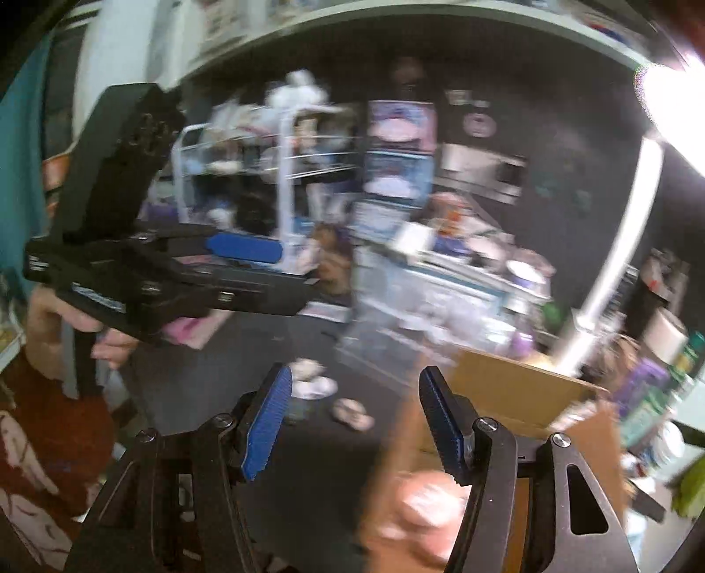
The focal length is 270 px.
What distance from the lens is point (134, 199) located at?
0.128m

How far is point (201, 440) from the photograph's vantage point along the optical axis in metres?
0.063

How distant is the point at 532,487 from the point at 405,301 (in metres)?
0.349

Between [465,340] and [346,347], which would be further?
[346,347]

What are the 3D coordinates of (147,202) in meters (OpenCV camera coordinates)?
(-0.609, -0.293, 0.602)

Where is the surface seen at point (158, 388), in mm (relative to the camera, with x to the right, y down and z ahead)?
(-297, 135, 324)

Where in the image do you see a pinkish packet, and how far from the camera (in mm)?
[423,511], 193 mm

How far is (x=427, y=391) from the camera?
105mm

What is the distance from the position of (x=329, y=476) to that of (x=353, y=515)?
0.182 ft

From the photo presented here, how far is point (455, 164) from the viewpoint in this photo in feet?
1.480

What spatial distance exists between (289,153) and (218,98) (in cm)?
43.4

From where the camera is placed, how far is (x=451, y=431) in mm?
76

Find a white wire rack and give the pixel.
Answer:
[281,176]

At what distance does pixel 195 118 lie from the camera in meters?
0.478

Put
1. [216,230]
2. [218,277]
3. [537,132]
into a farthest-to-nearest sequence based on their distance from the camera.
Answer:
[537,132]
[216,230]
[218,277]

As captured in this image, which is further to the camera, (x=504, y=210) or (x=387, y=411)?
(x=504, y=210)

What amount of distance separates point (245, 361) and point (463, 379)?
324 millimetres

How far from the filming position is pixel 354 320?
0.422 metres

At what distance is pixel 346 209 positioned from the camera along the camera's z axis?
1.624ft
